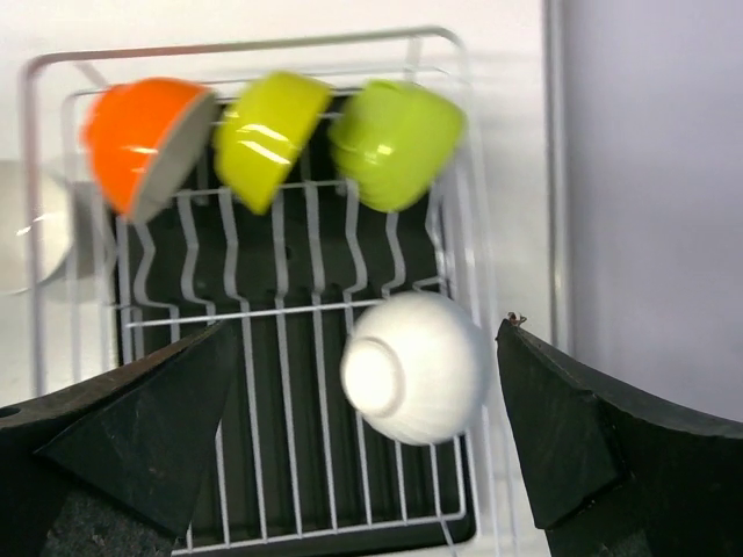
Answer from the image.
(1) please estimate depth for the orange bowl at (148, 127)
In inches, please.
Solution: 11.4 inches.
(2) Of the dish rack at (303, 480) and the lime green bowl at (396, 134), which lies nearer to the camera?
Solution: The lime green bowl.
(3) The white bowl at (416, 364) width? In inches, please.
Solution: 4.0 inches.
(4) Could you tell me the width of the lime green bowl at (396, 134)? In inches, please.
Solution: 3.5 inches.
